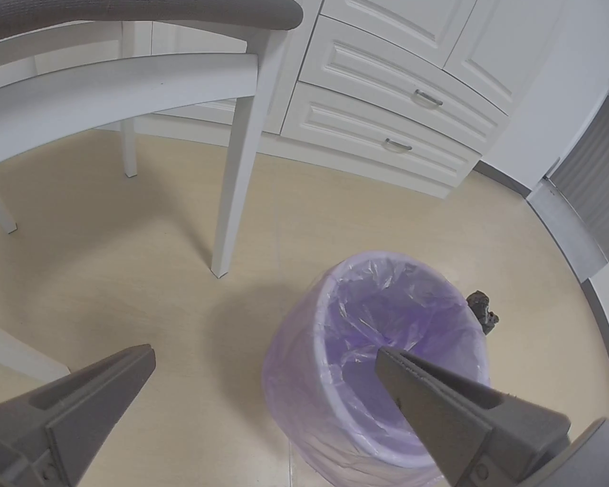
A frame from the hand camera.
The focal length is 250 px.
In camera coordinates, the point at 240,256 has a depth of 51 cm.
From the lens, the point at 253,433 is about 32 cm away.
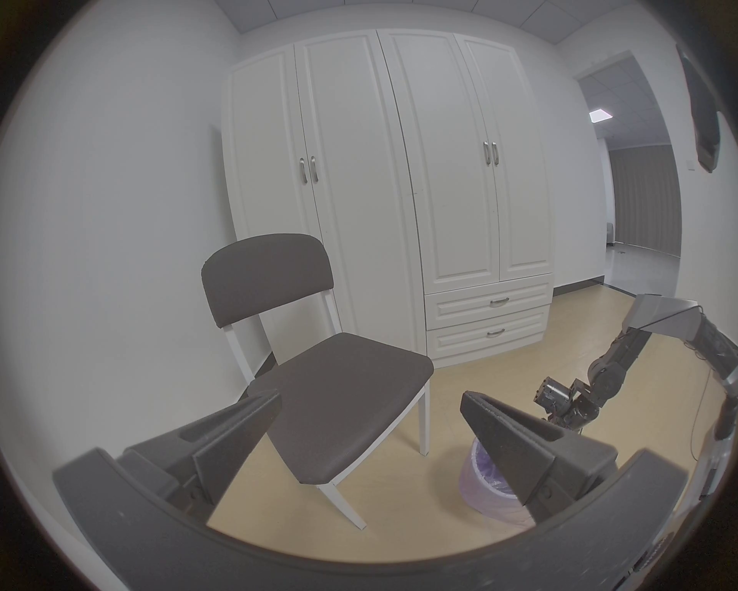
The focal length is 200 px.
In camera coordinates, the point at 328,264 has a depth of 66 cm.
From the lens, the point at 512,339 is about 98 cm away.
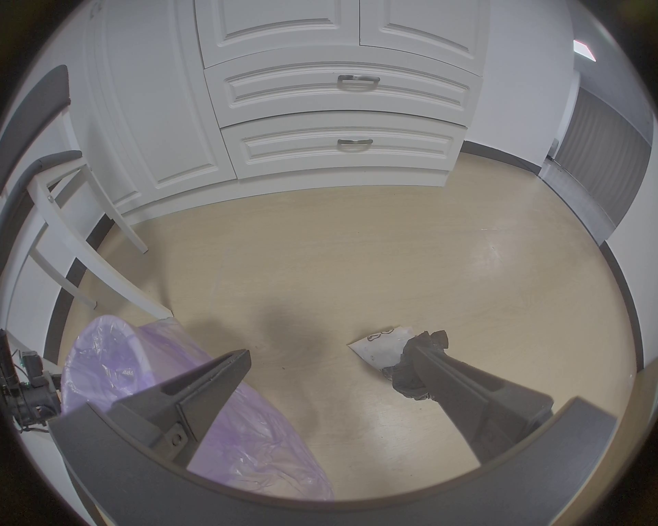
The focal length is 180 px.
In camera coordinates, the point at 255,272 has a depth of 41 cm.
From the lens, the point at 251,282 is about 40 cm away.
